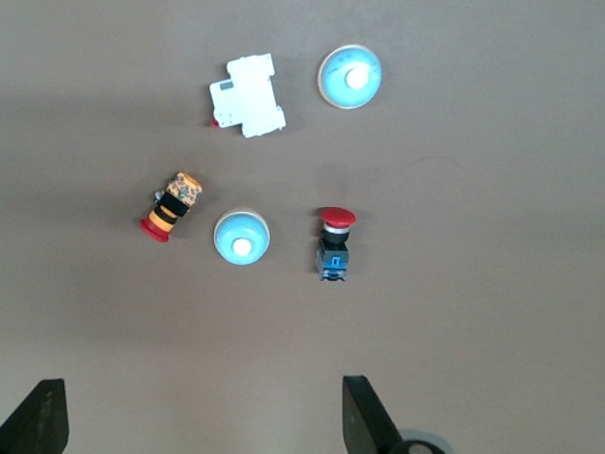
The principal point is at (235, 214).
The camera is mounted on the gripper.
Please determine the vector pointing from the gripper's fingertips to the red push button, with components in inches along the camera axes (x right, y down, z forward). (4.7, -1.1, 13.9)
